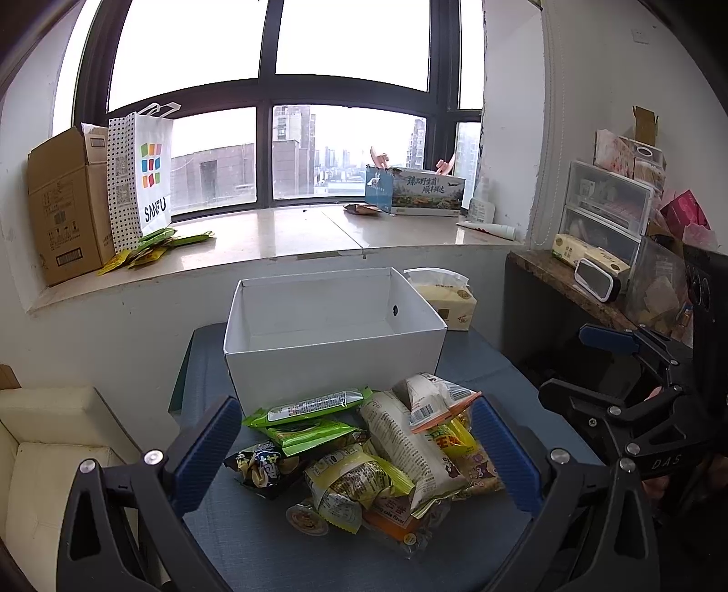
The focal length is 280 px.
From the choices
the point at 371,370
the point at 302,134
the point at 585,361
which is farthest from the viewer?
the point at 585,361

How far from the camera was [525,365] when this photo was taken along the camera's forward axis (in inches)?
45.18

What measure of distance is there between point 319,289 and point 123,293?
1.391 ft

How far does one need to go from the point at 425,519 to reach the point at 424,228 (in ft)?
2.366

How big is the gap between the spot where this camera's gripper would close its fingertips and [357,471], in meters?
0.160

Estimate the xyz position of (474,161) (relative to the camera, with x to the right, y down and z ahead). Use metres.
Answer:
(0.452, -0.600, 0.908)

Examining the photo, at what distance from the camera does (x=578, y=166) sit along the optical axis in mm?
628

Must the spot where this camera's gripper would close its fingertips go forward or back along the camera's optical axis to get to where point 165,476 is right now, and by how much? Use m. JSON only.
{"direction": "back", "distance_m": 0.073}

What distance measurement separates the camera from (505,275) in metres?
0.790

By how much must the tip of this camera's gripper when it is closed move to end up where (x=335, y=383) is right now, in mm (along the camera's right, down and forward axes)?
(-31, 56, 236)

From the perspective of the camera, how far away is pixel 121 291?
0.423 metres

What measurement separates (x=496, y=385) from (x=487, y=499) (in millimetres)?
215

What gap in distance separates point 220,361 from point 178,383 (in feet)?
0.779

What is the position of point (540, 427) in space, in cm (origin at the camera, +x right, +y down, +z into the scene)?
(28.8, 17.8, 35.0)

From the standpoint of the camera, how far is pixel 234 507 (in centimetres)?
24.3

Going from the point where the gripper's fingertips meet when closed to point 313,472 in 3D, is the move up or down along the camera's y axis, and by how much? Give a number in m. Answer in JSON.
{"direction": "down", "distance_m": 0.121}

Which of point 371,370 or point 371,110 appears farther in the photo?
point 371,110

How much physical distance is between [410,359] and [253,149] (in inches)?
37.03

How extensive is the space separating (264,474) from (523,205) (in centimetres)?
93.1

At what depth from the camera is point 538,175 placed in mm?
637

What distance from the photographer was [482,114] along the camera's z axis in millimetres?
746

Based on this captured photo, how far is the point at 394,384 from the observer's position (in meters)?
0.401

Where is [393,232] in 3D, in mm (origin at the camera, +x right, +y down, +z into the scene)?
(92, -221, 715)

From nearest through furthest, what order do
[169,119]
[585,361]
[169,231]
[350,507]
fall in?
1. [350,507]
2. [169,231]
3. [169,119]
4. [585,361]

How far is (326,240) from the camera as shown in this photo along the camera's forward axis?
0.624 meters

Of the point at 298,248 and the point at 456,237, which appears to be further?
the point at 456,237

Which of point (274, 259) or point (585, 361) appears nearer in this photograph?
point (274, 259)
